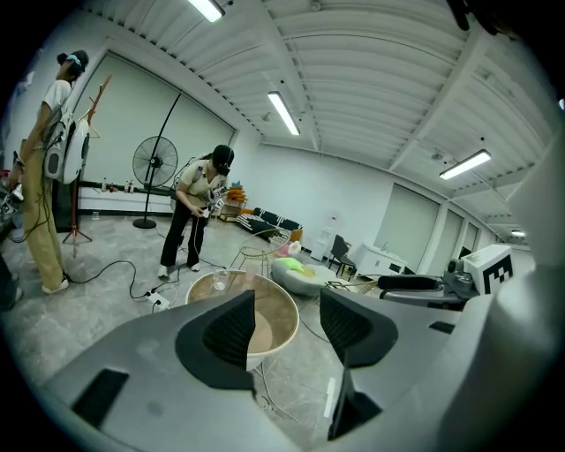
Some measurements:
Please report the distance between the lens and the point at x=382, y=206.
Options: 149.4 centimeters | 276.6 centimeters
276.6 centimeters
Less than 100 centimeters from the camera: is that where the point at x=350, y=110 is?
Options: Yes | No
No
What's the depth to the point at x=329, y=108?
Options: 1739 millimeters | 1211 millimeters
1739 millimeters
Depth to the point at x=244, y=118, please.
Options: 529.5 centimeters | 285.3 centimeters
285.3 centimeters
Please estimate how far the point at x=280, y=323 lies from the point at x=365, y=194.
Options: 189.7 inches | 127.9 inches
127.9 inches
